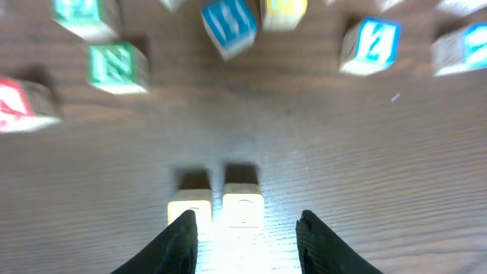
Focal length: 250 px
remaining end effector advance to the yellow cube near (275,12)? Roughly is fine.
13 centimeters
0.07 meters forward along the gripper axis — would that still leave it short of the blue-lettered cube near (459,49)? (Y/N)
Y
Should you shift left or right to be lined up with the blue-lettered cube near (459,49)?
Right
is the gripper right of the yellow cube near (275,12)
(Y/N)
N
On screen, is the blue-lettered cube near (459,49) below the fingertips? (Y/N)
N
